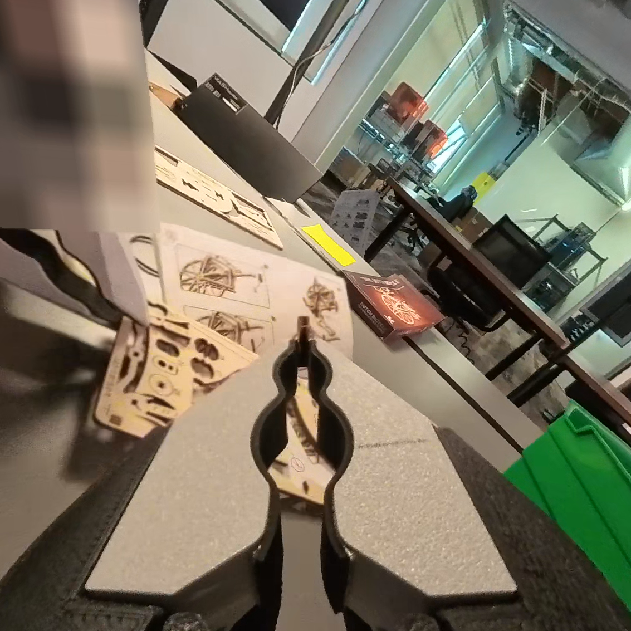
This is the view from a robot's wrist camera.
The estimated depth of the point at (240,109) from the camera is 0.762 meters.
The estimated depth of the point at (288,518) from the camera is 0.198 meters.
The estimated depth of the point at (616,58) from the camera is 4.423 meters.
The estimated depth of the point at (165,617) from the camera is 0.056 meters.
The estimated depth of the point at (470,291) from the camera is 3.095 meters.
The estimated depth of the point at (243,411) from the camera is 0.097 meters.
